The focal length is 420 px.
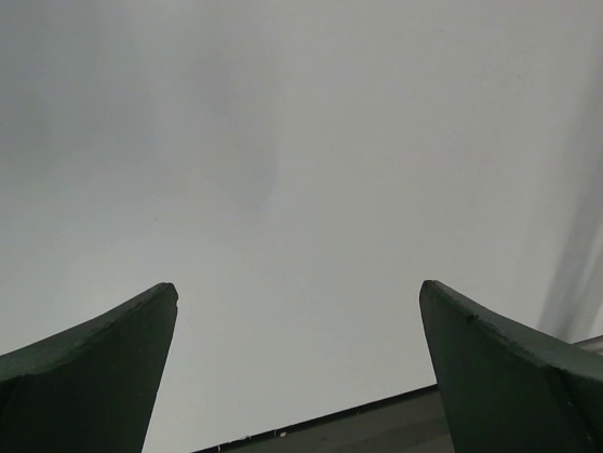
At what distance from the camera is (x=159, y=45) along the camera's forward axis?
200mm

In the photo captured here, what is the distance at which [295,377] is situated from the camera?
312 mm

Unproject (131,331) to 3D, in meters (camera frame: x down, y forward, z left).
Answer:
(0.028, 0.110, 0.045)

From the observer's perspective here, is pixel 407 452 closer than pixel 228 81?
No

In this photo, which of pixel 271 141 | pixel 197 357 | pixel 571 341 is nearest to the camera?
pixel 271 141

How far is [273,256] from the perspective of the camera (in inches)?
10.57

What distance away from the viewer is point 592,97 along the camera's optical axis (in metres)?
0.376

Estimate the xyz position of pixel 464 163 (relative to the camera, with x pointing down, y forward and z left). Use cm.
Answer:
(-4.8, 32.5, -12.5)

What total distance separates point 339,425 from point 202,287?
0.193 metres

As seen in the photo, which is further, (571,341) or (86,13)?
(571,341)

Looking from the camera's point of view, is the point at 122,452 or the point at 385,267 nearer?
the point at 122,452

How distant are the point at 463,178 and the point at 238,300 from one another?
0.196 metres

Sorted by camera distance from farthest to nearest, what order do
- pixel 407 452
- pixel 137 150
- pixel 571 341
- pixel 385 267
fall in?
1. pixel 571 341
2. pixel 407 452
3. pixel 385 267
4. pixel 137 150

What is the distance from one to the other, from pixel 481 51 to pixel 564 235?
9.27 inches

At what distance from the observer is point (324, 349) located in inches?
12.50

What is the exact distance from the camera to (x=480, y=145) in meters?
0.326

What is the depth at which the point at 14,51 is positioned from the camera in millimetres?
175

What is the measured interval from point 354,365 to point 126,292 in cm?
19.4

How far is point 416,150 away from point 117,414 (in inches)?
9.95

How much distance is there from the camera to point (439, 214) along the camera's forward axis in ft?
1.080

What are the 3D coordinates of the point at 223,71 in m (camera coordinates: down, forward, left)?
(-0.079, 0.218, 0.040)

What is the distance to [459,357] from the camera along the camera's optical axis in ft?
0.365

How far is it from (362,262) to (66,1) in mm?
227
